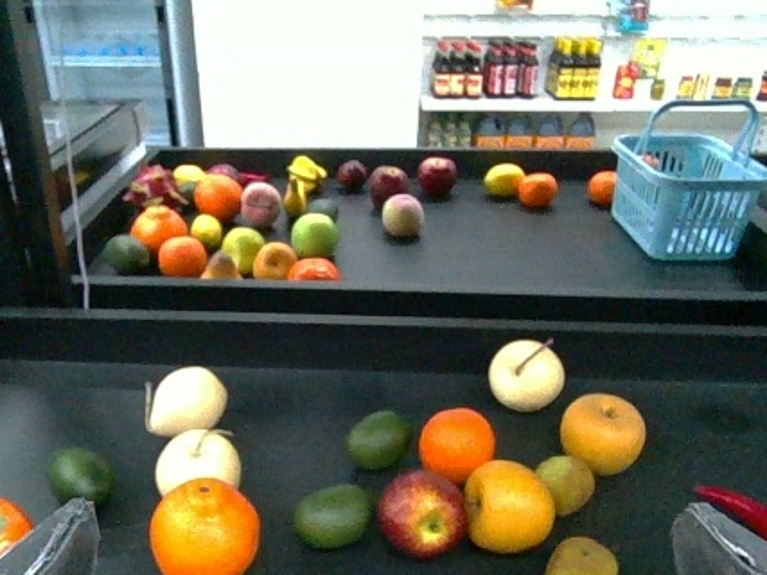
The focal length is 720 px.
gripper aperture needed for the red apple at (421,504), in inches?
3.3
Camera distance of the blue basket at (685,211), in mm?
1372
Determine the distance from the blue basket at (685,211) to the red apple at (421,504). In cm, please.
102.2
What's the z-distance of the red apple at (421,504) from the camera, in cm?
67.1
